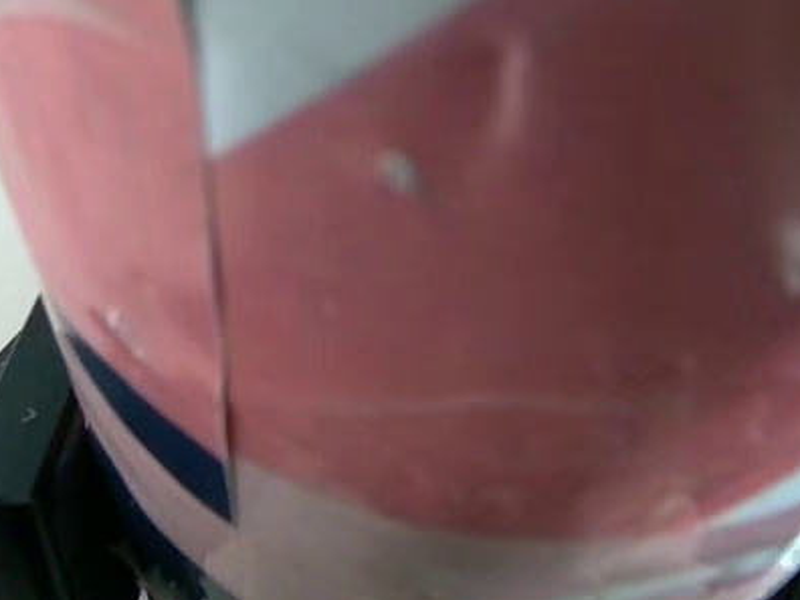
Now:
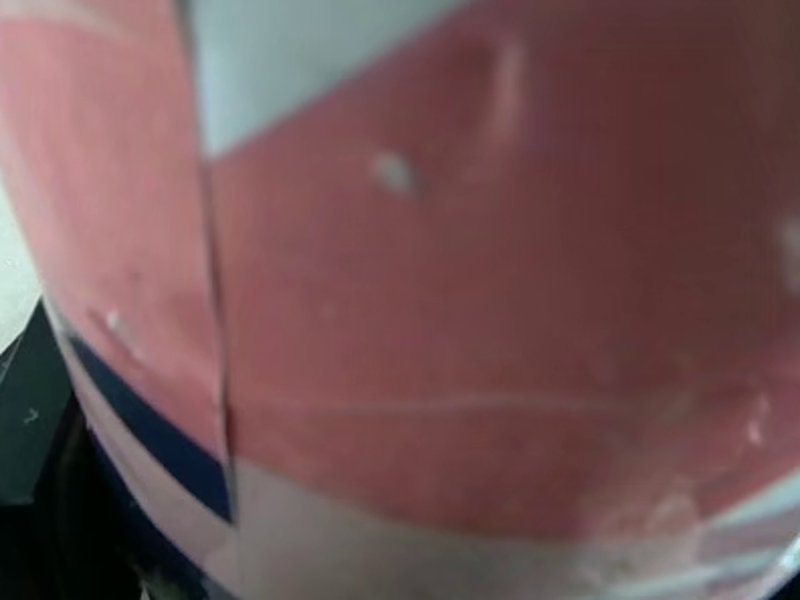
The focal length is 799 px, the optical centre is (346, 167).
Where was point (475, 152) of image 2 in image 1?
moved
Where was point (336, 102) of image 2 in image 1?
moved
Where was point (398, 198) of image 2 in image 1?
moved
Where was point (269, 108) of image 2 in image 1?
moved
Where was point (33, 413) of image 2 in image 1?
on the gripper
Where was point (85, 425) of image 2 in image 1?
on the gripper
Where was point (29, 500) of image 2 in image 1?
on the gripper
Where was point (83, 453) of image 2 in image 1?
on the gripper
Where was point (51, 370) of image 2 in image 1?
on the gripper
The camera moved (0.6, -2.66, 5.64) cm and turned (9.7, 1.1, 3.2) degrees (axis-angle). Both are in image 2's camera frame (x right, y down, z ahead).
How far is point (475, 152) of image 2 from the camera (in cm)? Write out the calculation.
In image 1: it moved, so can't triangulate
Depth: about 4.7 cm
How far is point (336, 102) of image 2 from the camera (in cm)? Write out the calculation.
In image 1: it moved, so can't triangulate
Depth: about 4.9 cm
